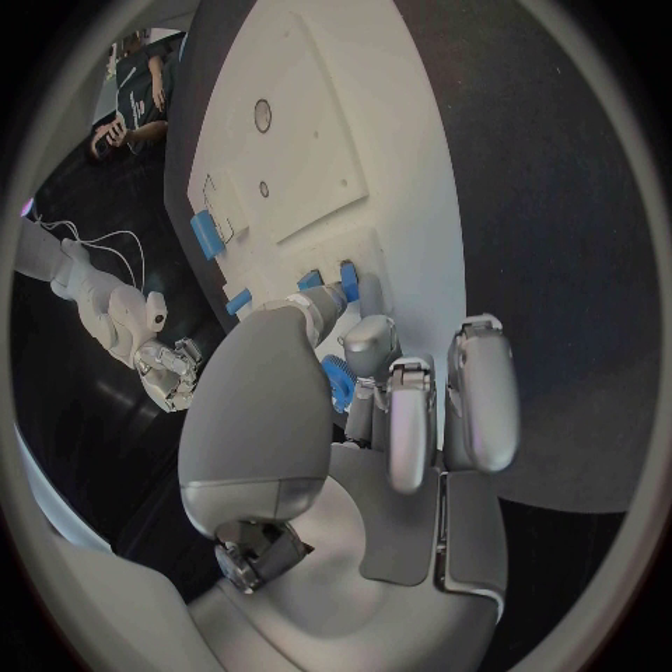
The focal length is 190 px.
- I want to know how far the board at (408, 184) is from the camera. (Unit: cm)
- 9.0 centimeters
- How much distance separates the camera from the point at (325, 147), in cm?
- 9.6 centimeters
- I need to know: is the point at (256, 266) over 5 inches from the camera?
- yes
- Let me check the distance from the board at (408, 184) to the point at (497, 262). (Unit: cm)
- 6.3 centimeters
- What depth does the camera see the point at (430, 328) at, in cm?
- 13.2 centimeters
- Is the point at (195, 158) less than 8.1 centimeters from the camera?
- no
